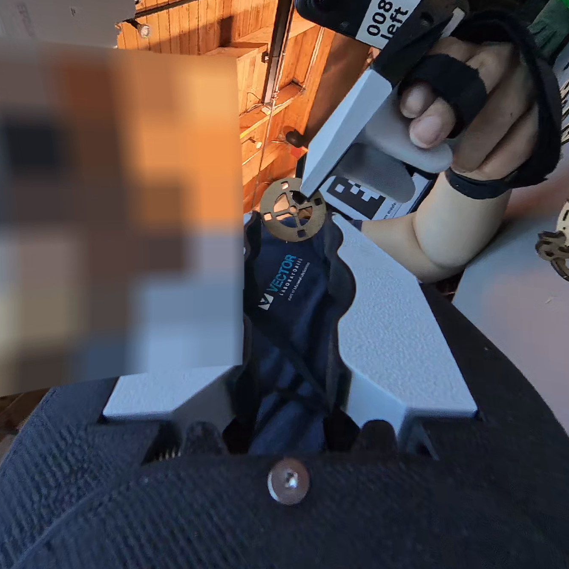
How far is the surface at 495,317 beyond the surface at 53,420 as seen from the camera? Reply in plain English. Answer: Approximately 19.9 centimetres.
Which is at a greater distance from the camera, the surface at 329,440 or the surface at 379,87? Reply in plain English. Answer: The surface at 329,440 is the more distant one.
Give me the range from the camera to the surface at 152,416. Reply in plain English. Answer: Close to 6.7 centimetres.
